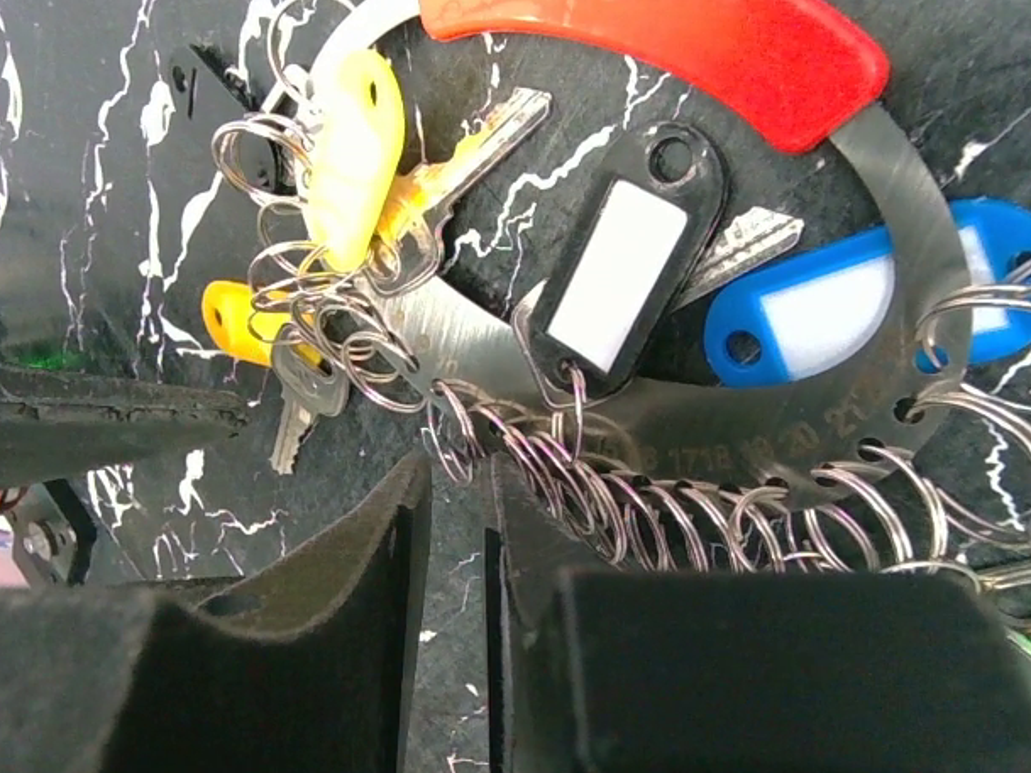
- If you read the image row by row starting at the bottom edge, which of the key @ <312, 388> or the yellow tag @ <356, 151> comes up first?
- the key
- After the wrist spins the camera 180 degrees about its viewing axis, where does the yellow tag @ <356, 151> appear, right or left?
- right
